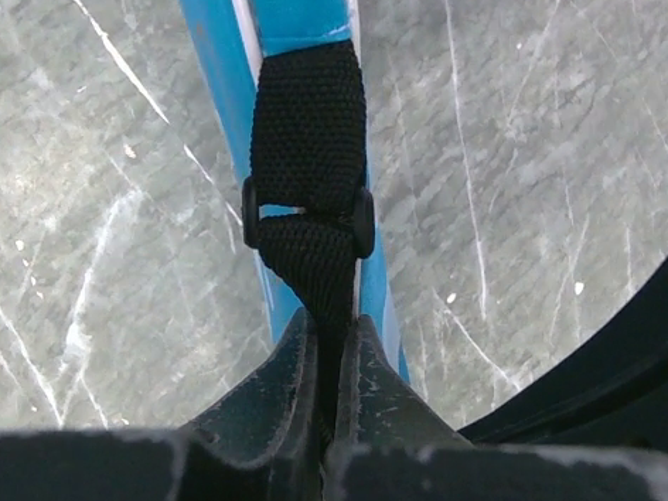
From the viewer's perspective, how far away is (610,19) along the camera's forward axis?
0.404 meters

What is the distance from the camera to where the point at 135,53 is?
0.326 metres

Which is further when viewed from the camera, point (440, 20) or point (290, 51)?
point (440, 20)

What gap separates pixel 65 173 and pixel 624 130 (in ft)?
1.207

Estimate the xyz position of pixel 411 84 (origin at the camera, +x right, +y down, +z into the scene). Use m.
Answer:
(0.048, -0.102, 0.374)

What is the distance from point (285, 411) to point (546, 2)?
1.253ft

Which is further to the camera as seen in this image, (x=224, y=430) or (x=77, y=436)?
(x=224, y=430)

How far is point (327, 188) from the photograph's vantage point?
121mm

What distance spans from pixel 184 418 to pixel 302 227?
0.966ft

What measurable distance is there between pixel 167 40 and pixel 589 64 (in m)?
0.275

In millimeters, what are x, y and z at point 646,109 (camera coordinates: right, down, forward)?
(227, -102, 430)

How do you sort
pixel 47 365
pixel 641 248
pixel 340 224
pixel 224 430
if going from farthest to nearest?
pixel 641 248 → pixel 47 365 → pixel 340 224 → pixel 224 430

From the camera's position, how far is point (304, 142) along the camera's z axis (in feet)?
0.399

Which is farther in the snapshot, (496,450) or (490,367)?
(490,367)

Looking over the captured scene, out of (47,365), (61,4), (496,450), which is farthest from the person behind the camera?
(47,365)

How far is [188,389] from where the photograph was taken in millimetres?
377

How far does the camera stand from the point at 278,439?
0.243 feet

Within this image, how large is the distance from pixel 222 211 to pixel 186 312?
0.064 metres

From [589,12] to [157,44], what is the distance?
278 mm

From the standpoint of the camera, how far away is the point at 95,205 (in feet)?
1.109

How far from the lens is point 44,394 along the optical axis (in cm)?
35.3

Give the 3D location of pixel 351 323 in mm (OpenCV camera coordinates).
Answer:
(4, 15, 129)

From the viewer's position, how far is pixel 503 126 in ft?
1.308
